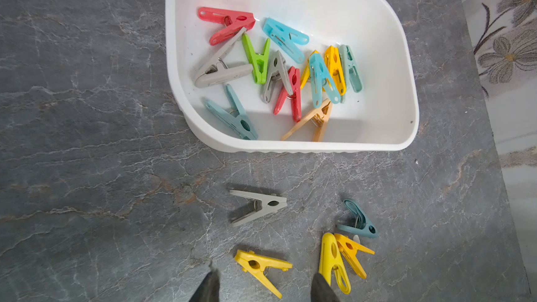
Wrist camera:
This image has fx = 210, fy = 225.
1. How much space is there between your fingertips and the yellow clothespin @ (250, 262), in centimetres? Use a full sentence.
From the end effector fingertips to the yellow clothespin @ (250, 262) it is 9.9 centimetres.
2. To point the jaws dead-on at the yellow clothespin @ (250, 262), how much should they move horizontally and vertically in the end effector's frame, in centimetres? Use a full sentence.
The alignment correction needed for the yellow clothespin @ (250, 262) in the end effector's frame is 1.1 centimetres left and 7.2 centimetres down.
